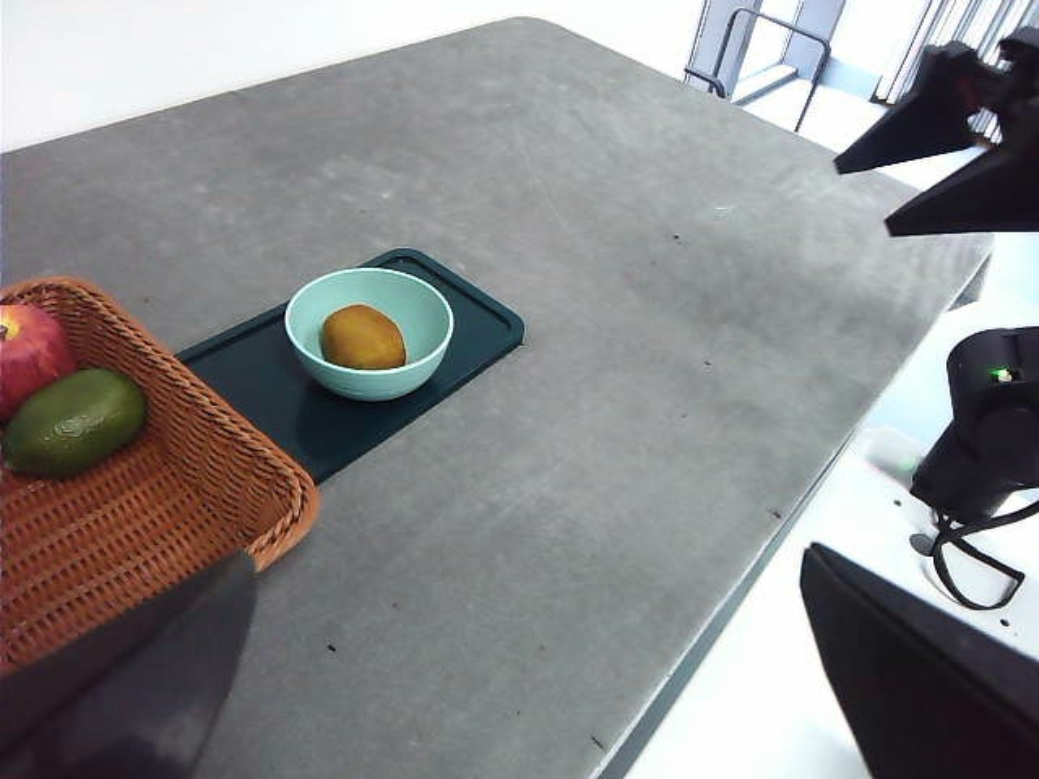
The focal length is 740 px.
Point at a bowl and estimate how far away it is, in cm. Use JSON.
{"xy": [370, 383], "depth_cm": 51.9}
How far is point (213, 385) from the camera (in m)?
0.551
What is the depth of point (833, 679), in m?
0.111
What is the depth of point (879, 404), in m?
0.642
